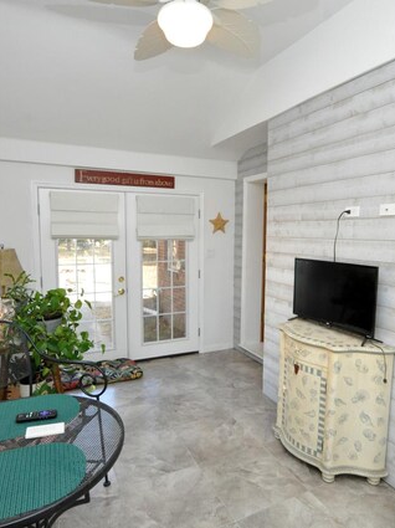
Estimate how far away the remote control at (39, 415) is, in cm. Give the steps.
Edges: (15, 418), (57, 413)
True size parallel to the image plane ≈ 18.1 cm
Size in the image = sqrt((57 - 15)^2 + (418 - 413)^2) = 42 px
Focal length ≈ 350 px
Depth = focal length * true size / size in the image = 350 * 18.1 / 42 = 150.8 cm
